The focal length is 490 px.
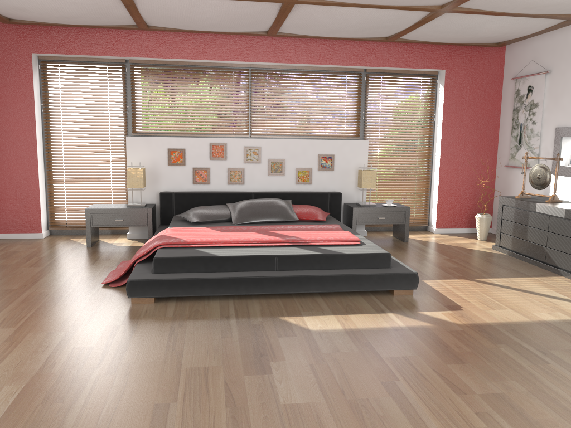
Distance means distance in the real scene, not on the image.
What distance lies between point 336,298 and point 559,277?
2206 millimetres

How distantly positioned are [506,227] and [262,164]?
2841 millimetres

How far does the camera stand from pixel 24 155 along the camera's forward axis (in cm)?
565

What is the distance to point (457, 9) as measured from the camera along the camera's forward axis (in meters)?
4.43

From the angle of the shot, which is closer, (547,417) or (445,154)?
(547,417)

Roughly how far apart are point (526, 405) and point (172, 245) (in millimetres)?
2717

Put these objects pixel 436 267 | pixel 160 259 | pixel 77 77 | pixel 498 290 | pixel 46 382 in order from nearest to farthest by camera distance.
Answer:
pixel 46 382
pixel 160 259
pixel 498 290
pixel 436 267
pixel 77 77

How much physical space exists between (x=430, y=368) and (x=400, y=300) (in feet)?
3.70

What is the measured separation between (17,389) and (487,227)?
5306 millimetres

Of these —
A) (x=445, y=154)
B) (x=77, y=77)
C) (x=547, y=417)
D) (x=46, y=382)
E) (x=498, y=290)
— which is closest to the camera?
(x=547, y=417)

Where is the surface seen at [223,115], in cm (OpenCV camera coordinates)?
(-77, -121, 610)

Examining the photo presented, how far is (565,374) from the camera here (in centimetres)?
256

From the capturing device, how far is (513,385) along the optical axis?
8.02 feet

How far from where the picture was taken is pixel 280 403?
2241mm

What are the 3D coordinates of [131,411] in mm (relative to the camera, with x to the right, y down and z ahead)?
(-670, 860, 2158)

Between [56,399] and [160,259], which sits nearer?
[56,399]

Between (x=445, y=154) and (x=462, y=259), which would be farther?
(x=445, y=154)

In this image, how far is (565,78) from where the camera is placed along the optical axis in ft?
17.2

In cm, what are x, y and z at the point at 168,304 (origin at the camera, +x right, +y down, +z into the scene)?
(-84, 65, 355)

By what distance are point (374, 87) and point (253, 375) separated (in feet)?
15.7

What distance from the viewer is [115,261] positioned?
4789mm

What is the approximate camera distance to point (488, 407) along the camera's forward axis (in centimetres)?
223

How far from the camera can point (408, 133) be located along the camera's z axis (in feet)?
21.3
